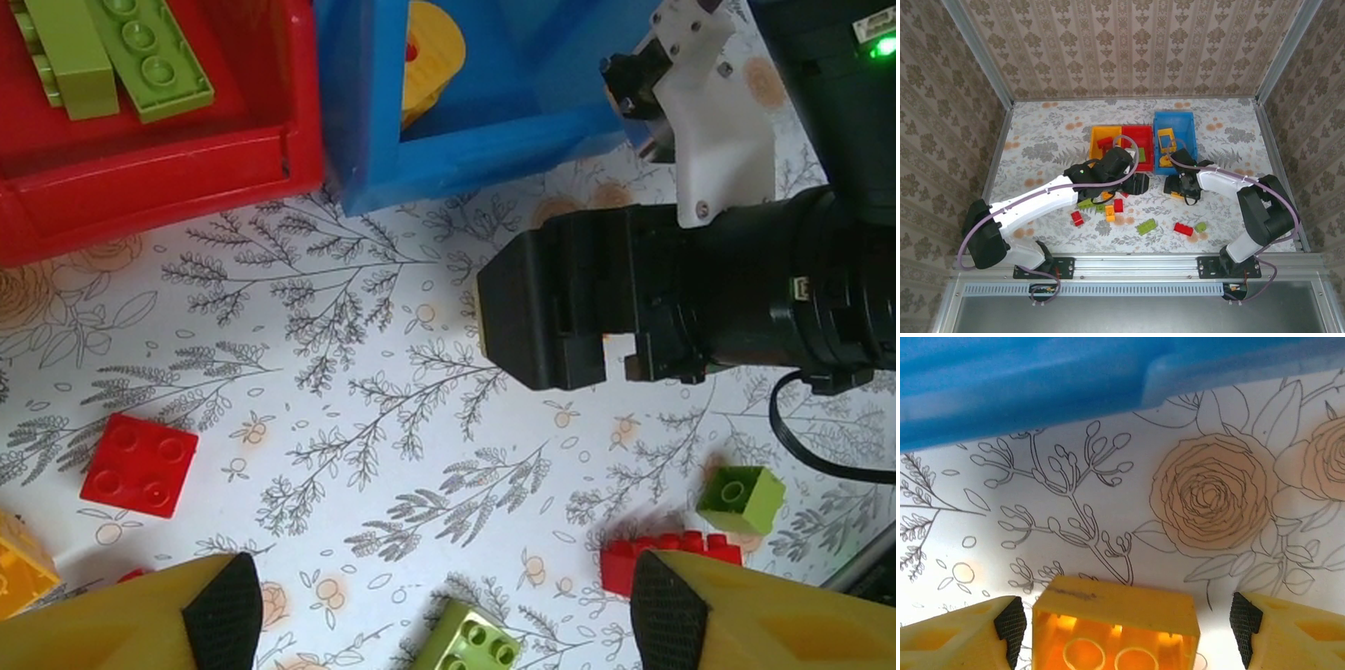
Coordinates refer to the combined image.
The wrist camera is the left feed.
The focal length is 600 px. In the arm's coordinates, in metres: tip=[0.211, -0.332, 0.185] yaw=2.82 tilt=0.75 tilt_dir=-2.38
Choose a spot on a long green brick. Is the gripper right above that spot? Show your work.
Long green brick: at (460, 667)
Spot straight below the gripper: (280, 521)
Error right in the picture ≈ 0.073 m
Error up in the picture ≈ -0.060 m
Picture right, in the arm's axes = (cos(yaw), sin(yaw)) = (cos(2.82), sin(2.82)) = (-0.949, 0.316)
Picture up, in the arm's axes = (-sin(yaw), cos(yaw)) = (-0.316, -0.949)
Move = error right × picture right + error up × picture up = 0.073 × (-0.949, 0.316) + (-0.060) × (-0.316, -0.949) = (-0.050, 0.080) m
Target = tip + move = (0.211, -0.332) + (-0.050, 0.080) = (0.161, -0.252) m
Length of the move = √((-0.050)² + 0.080²) = 0.094 m
Lined up (within 0.02 m)? 0.094 ≥ 0.02, so no
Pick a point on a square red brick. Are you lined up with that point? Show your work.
Square red brick: at (139, 465)
Spot straight below the gripper: (280, 521)
Error right in the picture ≈ -0.053 m
Error up in the picture ≈ 0.022 m
Picture right, in the arm's axes = (cos(yaw), sin(yaw)) = (cos(2.82), sin(2.82)) = (-0.949, 0.316)
Picture up, in the arm's axes = (-sin(yaw), cos(yaw)) = (-0.316, -0.949)
Move = error right × picture right + error up × picture up = -0.053 × (-0.949, 0.316) + 0.022 × (-0.316, -0.949) = (0.043, -0.038) m
Target = tip + move = (0.211, -0.332) + (0.043, -0.038) = (0.254, -0.370) m
Length of the move = √(0.043² + (-0.038)²) = 0.057 m
Lined up (within 0.02 m)? 0.057 ≥ 0.02, so no
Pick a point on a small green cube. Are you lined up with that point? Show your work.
Small green cube: at (741, 496)
Spot straight below the gripper: (280, 521)
Error right in the picture ≈ 0.232 m
Error up in the picture ≈ 0.006 m
Picture right, in the arm's axes = (cos(yaw), sin(yaw)) = (cos(2.82), sin(2.82)) = (-0.949, 0.316)
Picture up, in the arm's axes = (-sin(yaw), cos(yaw)) = (-0.316, -0.949)
Move = error right × picture right + error up × picture up = 0.232 × (-0.949, 0.316) + 0.006 × (-0.316, -0.949) = (-0.222, 0.068) m
Target = tip + move = (0.211, -0.332) + (-0.222, 0.068) = (-0.011, -0.264) m
Length of the move = √((-0.222)² + 0.068²) = 0.232 m
Lined up (within 0.02 m)? 0.232 ≥ 0.02, so no
